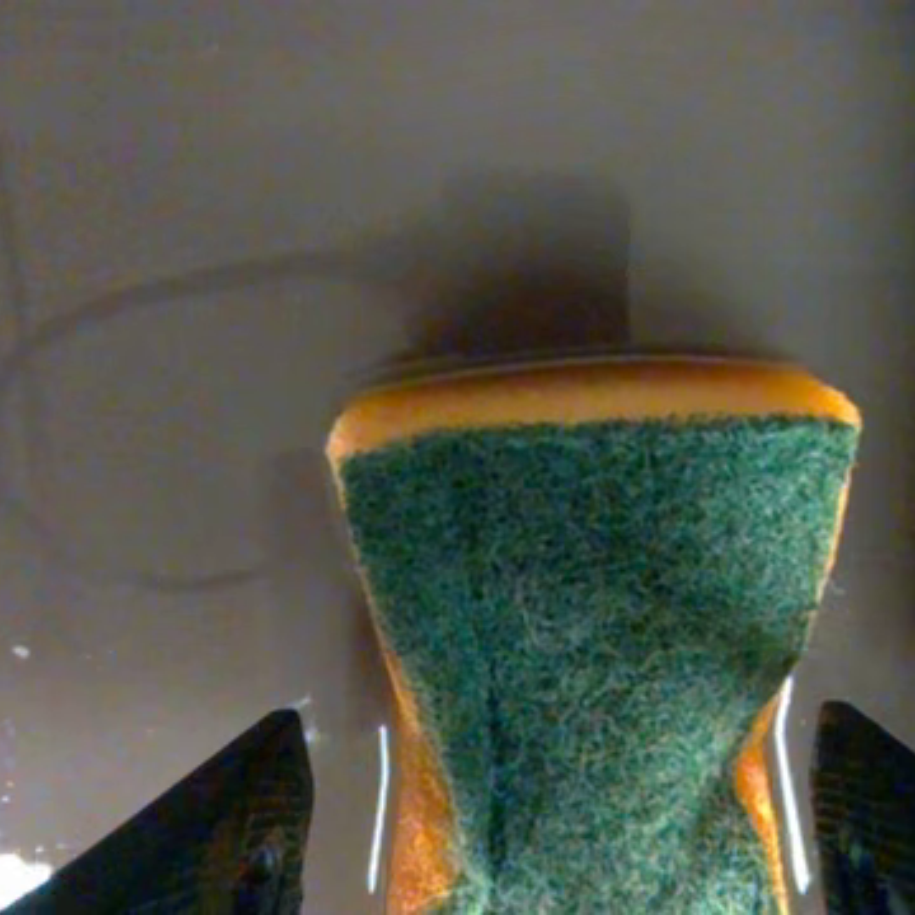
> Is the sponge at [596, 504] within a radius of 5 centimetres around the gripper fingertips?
yes
